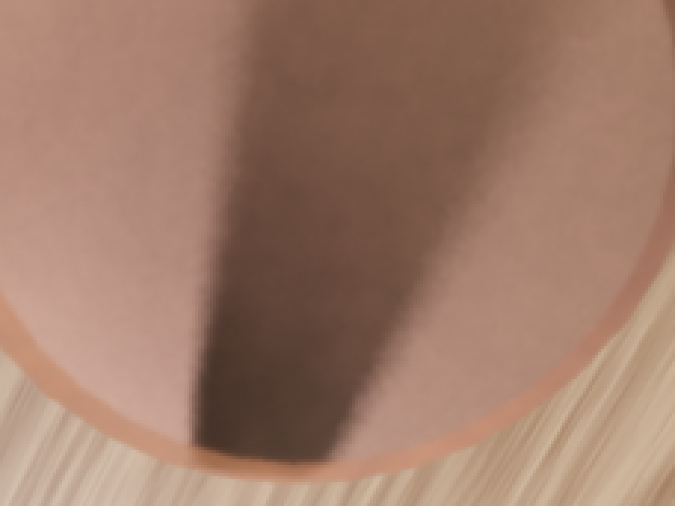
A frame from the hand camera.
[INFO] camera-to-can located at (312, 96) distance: 12.3cm
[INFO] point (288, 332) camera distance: 12.9cm
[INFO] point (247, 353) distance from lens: 12.9cm
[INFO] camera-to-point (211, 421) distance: 13.0cm
